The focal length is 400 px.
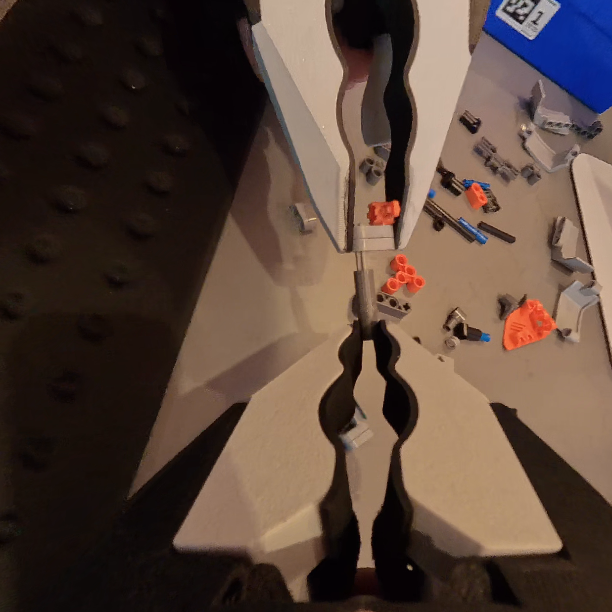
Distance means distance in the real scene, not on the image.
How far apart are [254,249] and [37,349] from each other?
0.322 feet

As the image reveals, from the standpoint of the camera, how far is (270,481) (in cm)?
7.2

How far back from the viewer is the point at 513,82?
35.0cm

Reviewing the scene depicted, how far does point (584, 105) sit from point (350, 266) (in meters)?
0.35

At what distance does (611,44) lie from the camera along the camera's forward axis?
13.13 inches

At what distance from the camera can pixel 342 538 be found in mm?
162

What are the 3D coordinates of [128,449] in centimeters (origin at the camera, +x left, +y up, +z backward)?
(6.1, -5.2, -14.5)

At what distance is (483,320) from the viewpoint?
238mm

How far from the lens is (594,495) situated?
0.06 meters

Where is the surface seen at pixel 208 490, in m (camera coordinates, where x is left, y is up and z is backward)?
(0.017, -0.034, -0.072)

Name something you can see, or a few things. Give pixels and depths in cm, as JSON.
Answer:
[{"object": "dark-grey axle", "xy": [363, 293], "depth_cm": 13.8}, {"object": "small light-grey connector block", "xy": [373, 237], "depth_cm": 13.7}]

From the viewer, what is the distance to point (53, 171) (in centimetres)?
17.2

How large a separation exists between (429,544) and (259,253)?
166 millimetres

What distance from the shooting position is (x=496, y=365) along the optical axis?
22.7 cm
